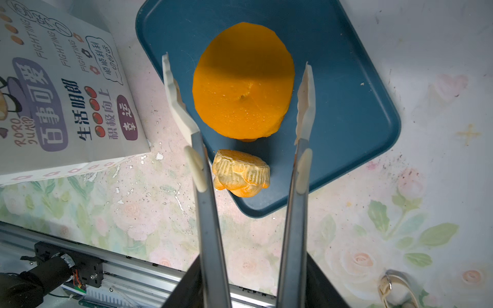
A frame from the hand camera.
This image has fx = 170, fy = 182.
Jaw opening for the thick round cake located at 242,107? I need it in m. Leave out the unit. 0.111
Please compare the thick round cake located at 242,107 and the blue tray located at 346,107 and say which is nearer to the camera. thick round cake
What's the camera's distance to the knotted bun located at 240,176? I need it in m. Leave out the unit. 0.222
